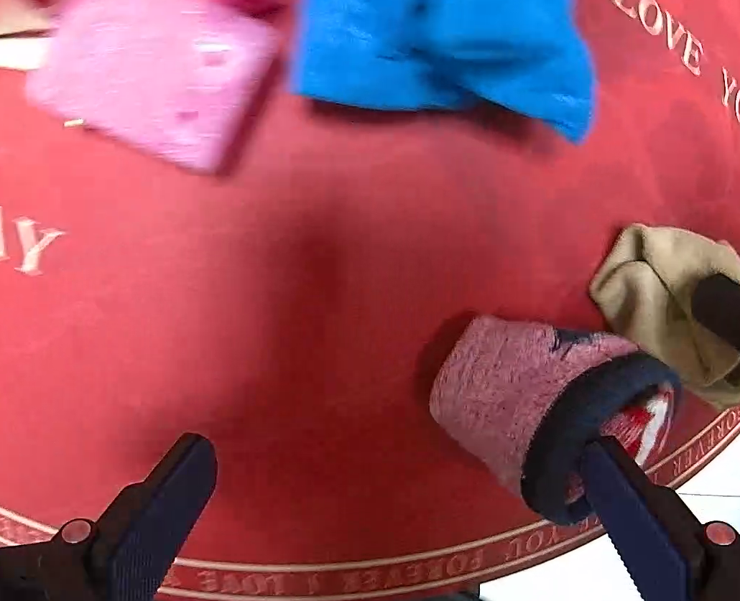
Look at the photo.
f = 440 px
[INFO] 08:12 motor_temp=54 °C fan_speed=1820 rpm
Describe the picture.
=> Two dark gripper fingers reach over a round red surface with pale lettering, where pink, blue and tan fabric items lie.
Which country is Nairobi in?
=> Nairobi is in Kenya.
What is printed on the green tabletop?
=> It's red, with pale lettering.
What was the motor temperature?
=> The motor temperature was 54 °C.
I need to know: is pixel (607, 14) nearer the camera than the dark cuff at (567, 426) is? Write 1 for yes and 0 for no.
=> 0
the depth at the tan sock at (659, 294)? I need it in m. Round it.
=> about 0.13m
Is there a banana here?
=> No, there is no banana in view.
